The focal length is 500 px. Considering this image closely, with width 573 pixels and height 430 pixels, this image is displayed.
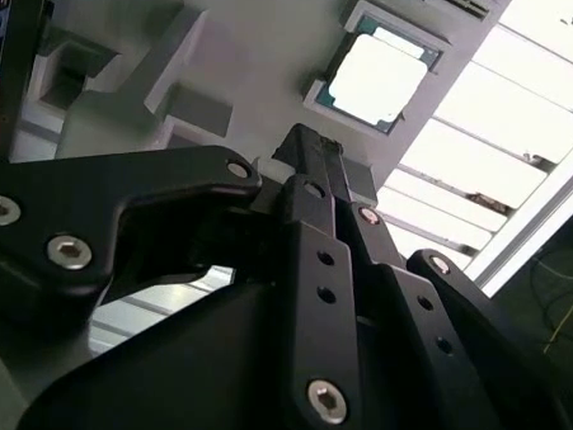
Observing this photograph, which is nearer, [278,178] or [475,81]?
[278,178]

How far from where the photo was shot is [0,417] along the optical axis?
6.4 cm

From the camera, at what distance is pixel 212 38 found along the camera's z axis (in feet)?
0.881

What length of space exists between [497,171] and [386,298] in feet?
0.854

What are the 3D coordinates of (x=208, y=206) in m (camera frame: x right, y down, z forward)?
(-0.017, -0.002, 0.107)

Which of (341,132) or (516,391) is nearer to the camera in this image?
(516,391)

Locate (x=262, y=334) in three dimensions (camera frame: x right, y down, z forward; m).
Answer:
(-0.004, 0.019, 0.080)

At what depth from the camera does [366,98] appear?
274mm

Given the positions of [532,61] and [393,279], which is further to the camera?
[532,61]

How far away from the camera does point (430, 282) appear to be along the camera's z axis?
4.49 inches

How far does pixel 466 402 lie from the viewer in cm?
7.5

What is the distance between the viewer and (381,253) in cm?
11.4

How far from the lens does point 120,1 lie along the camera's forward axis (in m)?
0.258

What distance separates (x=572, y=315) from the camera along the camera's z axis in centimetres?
156.2

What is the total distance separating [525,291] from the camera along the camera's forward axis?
151.5cm

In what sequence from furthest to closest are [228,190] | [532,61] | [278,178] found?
[532,61]
[278,178]
[228,190]

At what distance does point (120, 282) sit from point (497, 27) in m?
0.256

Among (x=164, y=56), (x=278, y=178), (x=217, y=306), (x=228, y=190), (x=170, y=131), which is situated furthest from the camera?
(x=170, y=131)

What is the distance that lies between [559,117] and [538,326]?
1.502 m

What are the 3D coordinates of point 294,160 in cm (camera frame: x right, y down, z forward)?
(0.2, -1.6, 14.7)

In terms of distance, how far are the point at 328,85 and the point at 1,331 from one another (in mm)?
230

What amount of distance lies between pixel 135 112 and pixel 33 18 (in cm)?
14.5

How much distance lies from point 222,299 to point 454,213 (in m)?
0.292
